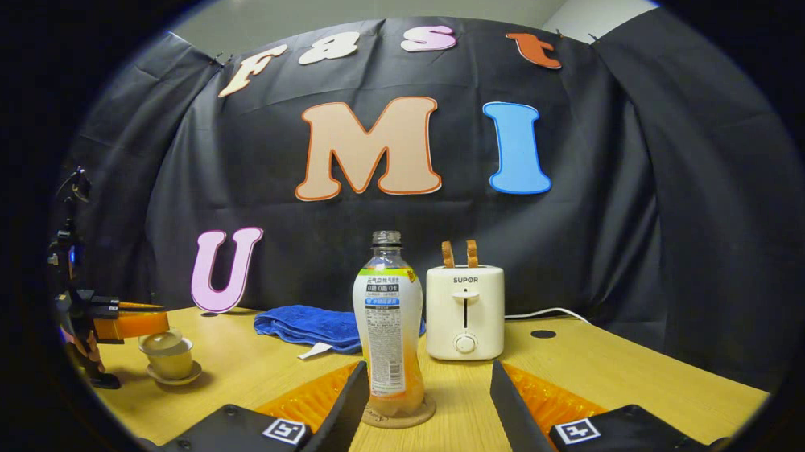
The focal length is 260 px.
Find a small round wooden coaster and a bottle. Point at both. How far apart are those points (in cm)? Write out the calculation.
Small round wooden coaster: pixel (378, 420), depth ~ 21.1 cm
Bottle: pixel (385, 291), depth ~ 20.7 cm
Gap in the image plane ~ 16.0 cm
Depth gap = 21.1 - 20.7 = 0.4 cm
Distance = sqrt(gap in the image plane**2 + depth gap**2) = sqrt(16.0**2 + 0.4**2) = 16.0 cm
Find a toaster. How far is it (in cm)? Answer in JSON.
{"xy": [464, 299], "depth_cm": 38.2}
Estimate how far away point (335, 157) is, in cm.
61.1
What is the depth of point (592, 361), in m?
0.324
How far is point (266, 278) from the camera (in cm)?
65.2
